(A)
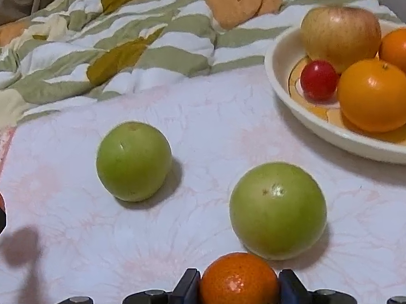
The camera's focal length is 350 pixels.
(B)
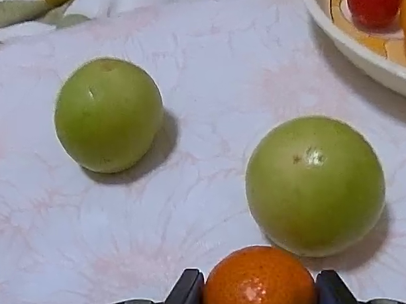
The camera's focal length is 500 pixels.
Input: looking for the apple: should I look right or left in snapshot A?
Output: right
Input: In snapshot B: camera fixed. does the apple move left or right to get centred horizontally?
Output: left
